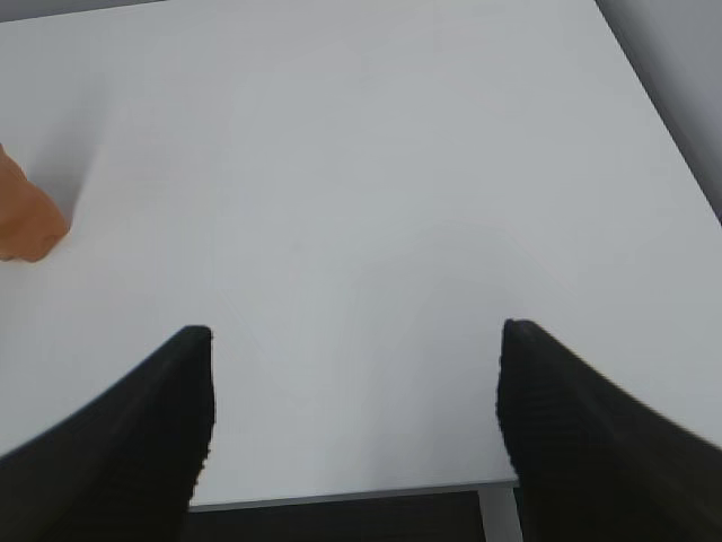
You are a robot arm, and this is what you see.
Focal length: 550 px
(1) From fingertips to the bottle at 23,219, what's the distance, in cm? No need to be exact. Return JSON.
Solution: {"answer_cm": 42}
